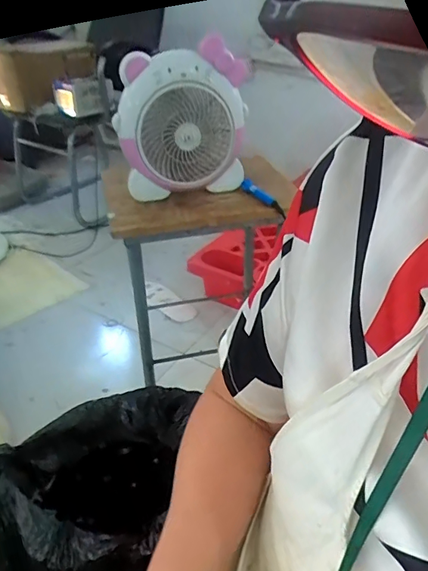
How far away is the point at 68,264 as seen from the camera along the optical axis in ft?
5.655

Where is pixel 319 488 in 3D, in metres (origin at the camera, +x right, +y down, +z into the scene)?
(0.058, 0.112, 0.253)

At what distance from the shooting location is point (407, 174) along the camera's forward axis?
0.238 m

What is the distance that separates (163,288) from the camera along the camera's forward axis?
156.3cm

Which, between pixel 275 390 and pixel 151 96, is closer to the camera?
pixel 275 390

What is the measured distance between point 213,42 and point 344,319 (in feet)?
2.556

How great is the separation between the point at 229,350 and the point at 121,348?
3.605ft

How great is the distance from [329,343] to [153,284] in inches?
50.60

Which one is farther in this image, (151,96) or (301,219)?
(151,96)

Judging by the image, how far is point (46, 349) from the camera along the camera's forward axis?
4.565 ft

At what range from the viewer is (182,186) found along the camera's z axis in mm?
955

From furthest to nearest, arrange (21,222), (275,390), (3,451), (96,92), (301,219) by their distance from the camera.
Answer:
1. (21,222)
2. (96,92)
3. (3,451)
4. (275,390)
5. (301,219)

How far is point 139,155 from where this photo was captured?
86.7 cm

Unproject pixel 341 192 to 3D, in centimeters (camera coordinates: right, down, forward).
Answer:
(7.2, -5.3, 25.9)

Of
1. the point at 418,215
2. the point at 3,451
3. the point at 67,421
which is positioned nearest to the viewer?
the point at 418,215

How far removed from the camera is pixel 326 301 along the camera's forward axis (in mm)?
263

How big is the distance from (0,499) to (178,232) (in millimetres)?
531

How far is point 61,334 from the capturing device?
4.631 ft

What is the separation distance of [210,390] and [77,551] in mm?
323

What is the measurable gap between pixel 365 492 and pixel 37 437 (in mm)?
662

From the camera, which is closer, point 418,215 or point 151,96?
point 418,215

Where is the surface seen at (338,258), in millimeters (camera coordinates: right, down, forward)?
(70, -15, 259)

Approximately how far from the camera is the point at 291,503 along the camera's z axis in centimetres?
28.0
